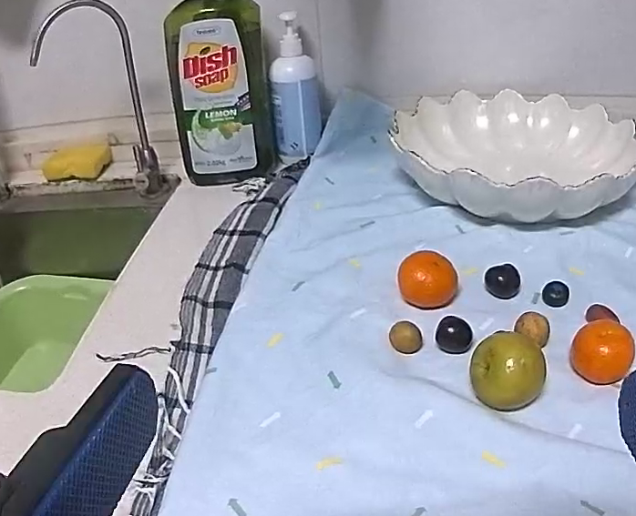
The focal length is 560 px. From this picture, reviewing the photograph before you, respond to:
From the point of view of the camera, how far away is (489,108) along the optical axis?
0.666m

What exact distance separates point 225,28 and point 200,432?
41.8 cm

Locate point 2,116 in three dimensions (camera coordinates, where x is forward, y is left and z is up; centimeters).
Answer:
(75.7, 50.1, 20.7)

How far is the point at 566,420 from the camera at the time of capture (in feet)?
1.024

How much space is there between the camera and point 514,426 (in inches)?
12.26

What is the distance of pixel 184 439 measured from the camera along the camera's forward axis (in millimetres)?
332

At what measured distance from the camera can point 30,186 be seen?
0.740 meters

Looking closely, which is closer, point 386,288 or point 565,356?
point 565,356

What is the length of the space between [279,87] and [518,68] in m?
0.311

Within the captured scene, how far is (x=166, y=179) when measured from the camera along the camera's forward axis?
2.315 feet

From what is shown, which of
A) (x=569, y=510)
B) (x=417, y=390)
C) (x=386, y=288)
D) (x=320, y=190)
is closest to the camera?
(x=569, y=510)

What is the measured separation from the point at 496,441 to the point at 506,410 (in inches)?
1.17

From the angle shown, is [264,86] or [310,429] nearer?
[310,429]

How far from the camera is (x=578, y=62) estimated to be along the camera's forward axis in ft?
2.126

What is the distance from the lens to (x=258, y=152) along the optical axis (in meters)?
0.646

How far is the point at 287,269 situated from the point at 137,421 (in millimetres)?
377

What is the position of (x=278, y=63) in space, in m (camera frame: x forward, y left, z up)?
(0.629, 0.050, 0.227)

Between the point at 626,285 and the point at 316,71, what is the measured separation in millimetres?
426

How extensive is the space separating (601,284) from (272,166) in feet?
1.350

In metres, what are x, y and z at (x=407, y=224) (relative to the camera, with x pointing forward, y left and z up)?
(0.532, -0.086, 0.032)

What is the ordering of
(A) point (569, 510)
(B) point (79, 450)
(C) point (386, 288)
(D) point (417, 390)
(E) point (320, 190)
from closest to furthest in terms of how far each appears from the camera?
(B) point (79, 450)
(A) point (569, 510)
(D) point (417, 390)
(C) point (386, 288)
(E) point (320, 190)

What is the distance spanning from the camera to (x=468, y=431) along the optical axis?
1.028ft

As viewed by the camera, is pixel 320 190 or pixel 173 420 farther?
pixel 320 190
